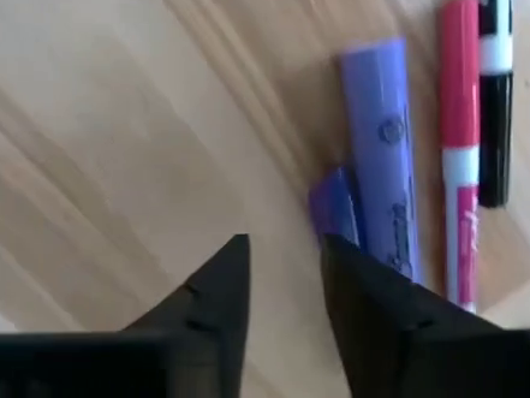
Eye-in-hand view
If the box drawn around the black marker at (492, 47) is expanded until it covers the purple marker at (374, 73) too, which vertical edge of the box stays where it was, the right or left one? right
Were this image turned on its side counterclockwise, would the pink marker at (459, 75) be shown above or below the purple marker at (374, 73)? above
